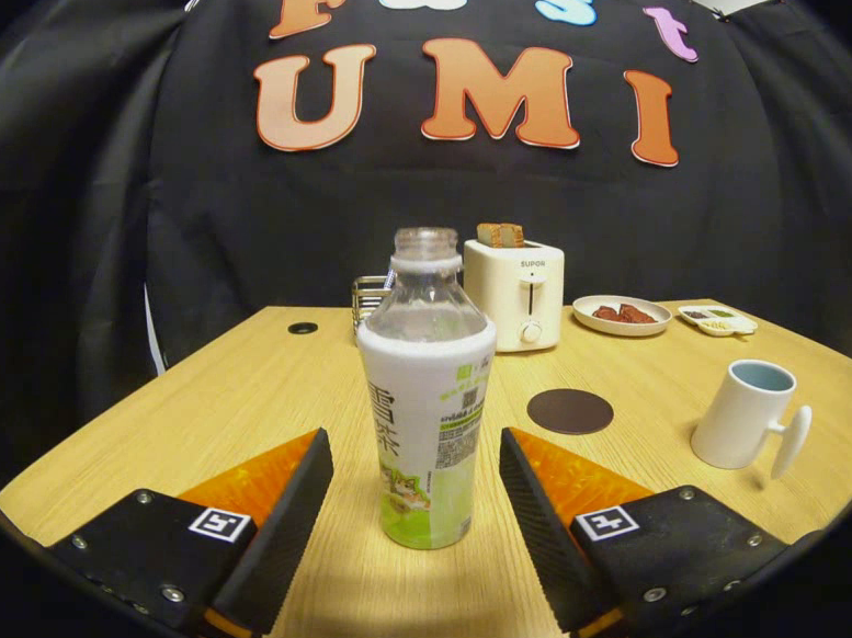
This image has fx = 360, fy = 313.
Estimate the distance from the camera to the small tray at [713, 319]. 515 mm
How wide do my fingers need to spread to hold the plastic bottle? 48 mm
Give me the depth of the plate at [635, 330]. 497 mm
